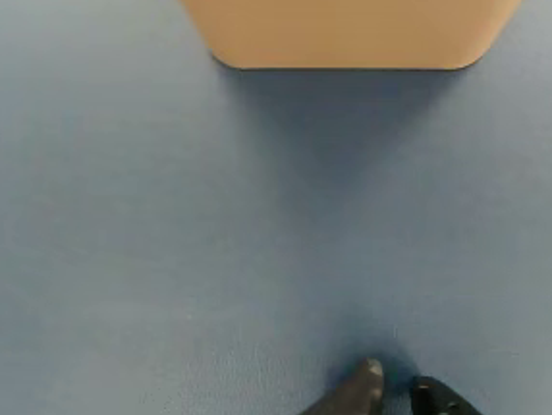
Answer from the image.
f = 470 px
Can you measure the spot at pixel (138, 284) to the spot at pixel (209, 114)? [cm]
I get 5.5 cm.

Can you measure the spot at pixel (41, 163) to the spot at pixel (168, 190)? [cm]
I get 4.0 cm.

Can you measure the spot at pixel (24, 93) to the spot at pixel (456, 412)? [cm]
I get 15.4 cm.

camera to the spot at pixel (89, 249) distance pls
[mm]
Around 148 mm.

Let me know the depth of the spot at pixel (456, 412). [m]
0.105 m, roughly.

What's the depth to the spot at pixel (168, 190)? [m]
Maybe 0.147 m.

